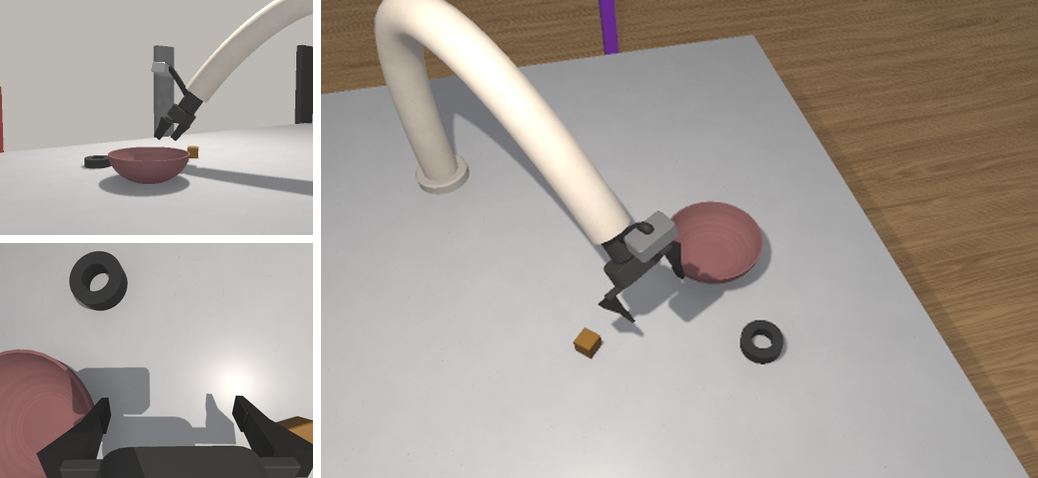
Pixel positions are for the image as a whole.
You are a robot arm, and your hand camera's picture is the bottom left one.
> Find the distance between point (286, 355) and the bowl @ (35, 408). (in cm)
27.3 centimeters
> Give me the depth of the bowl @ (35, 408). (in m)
0.224 meters
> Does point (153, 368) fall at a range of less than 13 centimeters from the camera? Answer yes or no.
no
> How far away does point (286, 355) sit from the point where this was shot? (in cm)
19.3 centimeters
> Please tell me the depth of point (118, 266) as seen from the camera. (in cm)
21.3 centimeters
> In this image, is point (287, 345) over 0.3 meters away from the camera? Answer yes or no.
no
